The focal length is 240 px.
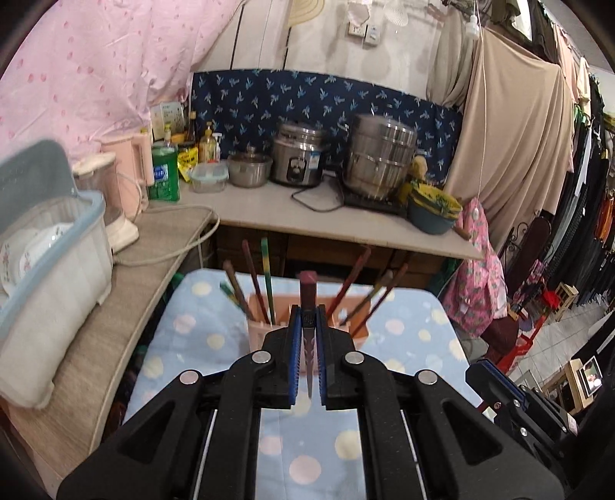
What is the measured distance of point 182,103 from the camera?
3.041 ft

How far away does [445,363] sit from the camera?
1.364ft

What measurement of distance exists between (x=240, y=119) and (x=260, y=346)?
44.23 inches

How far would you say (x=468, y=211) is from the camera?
3.386 feet

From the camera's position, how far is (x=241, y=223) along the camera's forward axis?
2.298 feet

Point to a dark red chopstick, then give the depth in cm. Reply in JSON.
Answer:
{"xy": [308, 285], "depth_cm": 11.2}

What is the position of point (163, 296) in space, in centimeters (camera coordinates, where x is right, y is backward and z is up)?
(-34.3, -47.6, -11.0)

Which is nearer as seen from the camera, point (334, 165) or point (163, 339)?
point (163, 339)

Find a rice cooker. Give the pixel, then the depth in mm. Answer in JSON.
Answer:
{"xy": [298, 158], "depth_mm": 890}

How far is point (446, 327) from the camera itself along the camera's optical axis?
50.5cm

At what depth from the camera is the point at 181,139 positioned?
2.942ft

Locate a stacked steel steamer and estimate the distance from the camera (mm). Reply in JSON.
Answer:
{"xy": [379, 158], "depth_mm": 803}

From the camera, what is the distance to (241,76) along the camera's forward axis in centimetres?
89.6

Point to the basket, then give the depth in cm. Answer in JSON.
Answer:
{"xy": [258, 333], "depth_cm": 30.1}

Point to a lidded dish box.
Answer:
[70, 301]

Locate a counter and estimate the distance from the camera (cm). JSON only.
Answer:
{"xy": [346, 227], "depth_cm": 77.9}

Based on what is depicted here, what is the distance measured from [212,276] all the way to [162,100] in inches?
35.28

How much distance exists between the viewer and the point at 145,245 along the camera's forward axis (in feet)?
1.588

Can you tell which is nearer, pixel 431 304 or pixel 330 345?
pixel 330 345

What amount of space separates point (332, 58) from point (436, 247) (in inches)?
41.64

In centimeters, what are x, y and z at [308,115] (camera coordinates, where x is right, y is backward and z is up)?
(0.2, -103.1, 65.6)

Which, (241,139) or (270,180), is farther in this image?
(241,139)

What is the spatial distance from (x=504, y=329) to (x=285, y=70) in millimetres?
1681
